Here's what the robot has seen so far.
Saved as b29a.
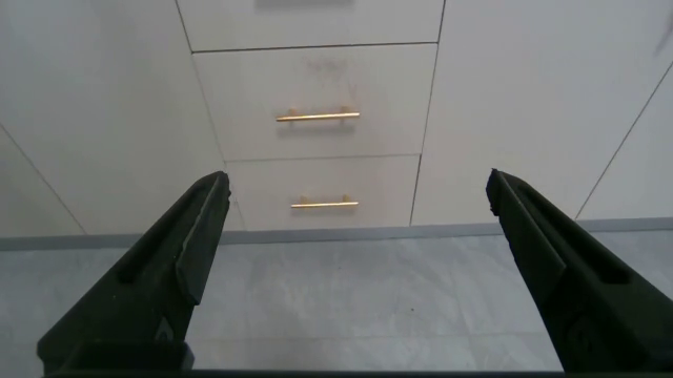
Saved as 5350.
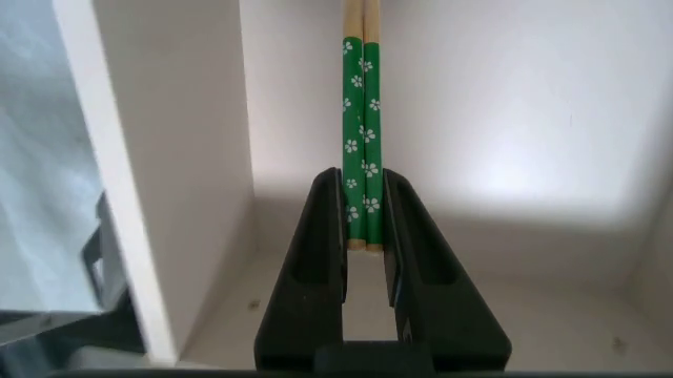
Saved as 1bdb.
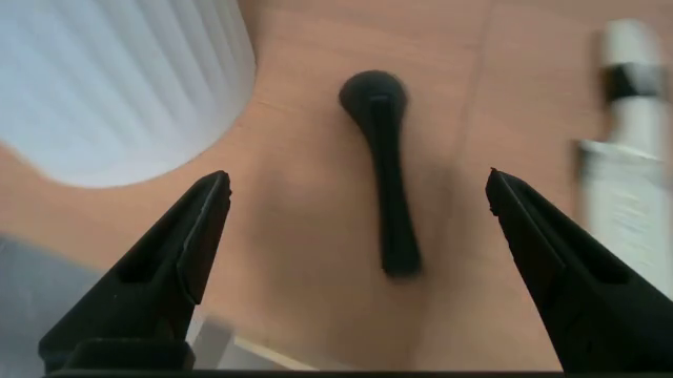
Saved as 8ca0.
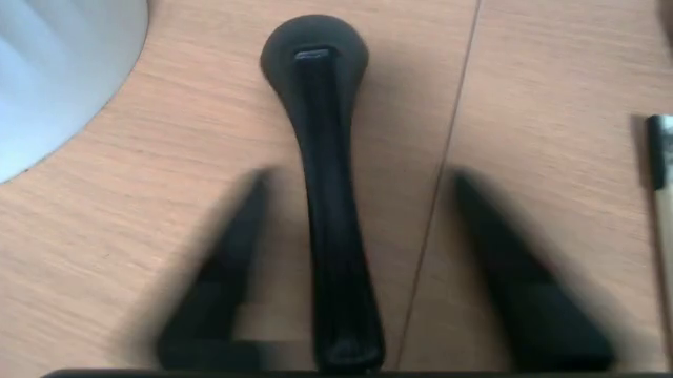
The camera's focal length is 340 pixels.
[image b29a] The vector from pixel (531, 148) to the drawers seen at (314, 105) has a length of 45.7 centimetres.
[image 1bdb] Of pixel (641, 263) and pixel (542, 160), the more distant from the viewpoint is pixel (542, 160).
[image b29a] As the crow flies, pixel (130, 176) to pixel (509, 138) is 79.9 centimetres.
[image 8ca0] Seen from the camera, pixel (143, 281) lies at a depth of 13.1 centimetres.
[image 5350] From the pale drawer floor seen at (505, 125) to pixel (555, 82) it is 4.6 centimetres.
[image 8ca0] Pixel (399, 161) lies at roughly 14.2 centimetres from the camera.
